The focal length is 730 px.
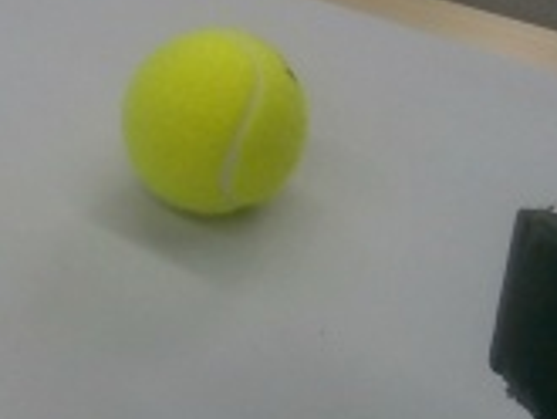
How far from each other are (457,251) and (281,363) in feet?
0.299

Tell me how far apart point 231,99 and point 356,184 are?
0.090 meters

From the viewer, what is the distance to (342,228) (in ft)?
0.960

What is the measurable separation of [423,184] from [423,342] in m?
0.085

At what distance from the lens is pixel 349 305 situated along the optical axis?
26.4 centimetres

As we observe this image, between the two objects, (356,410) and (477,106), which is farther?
(477,106)

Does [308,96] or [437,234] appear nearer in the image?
[437,234]

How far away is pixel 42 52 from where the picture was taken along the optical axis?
353mm

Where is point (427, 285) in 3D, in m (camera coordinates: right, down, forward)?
(0.050, 0.027, 0.279)

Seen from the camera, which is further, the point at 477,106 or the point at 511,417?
the point at 477,106

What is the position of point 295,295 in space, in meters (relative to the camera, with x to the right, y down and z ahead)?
(0.005, 0.030, 0.262)

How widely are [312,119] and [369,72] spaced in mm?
58

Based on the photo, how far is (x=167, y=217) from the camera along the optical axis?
27.9cm

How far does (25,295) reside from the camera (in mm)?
238

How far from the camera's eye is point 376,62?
395 millimetres

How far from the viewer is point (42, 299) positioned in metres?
0.238

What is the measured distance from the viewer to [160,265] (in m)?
0.260
